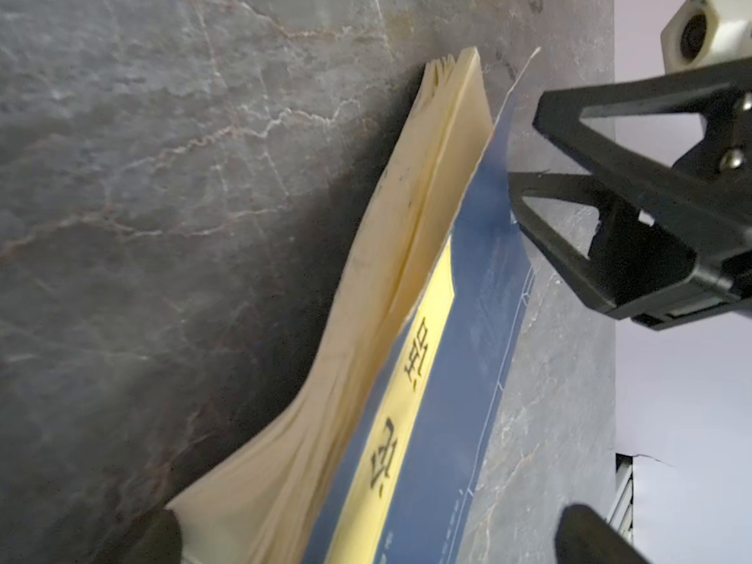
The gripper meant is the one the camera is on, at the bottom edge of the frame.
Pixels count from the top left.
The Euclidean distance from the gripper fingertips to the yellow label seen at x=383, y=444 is 0.9 inches.
